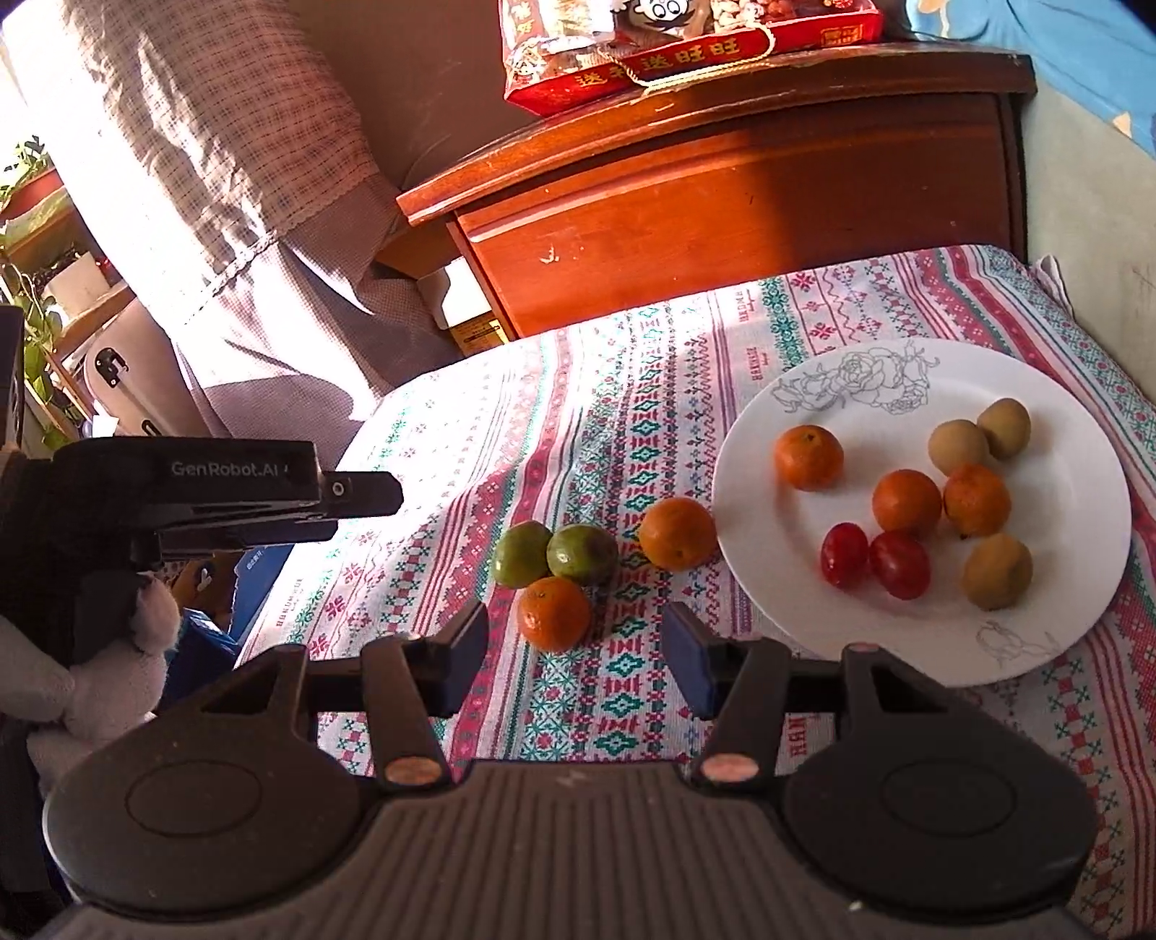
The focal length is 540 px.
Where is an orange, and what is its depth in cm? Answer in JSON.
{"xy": [676, 533], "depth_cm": 22.2}
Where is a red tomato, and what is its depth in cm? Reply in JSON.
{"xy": [901, 562], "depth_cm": 17.1}
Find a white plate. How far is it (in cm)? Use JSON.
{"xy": [881, 396], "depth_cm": 25.1}
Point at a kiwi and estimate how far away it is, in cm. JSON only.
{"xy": [997, 569], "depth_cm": 14.4}
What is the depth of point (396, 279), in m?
0.587
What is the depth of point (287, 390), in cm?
59.5
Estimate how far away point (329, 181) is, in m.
0.524
